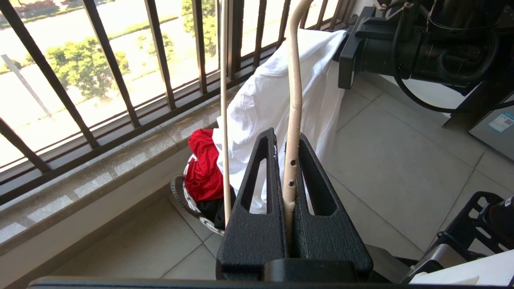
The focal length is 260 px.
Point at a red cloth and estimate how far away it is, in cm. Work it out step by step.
Position in the image: (204, 177)
Edge pixels: (199, 129), (205, 201)
Apparent size = √((205 - 199)² + (201 - 129)²) = 72 px
Physical size ≈ 20.3 cm
Distance from the camera = focal length × physical size / apparent size = 260 × 20.3 / 72 = 73.3 cm
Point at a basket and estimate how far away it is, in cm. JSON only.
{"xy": [209, 225], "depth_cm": 64.8}
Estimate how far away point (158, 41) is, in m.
0.66
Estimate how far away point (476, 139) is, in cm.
140.0
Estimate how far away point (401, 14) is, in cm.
26.3
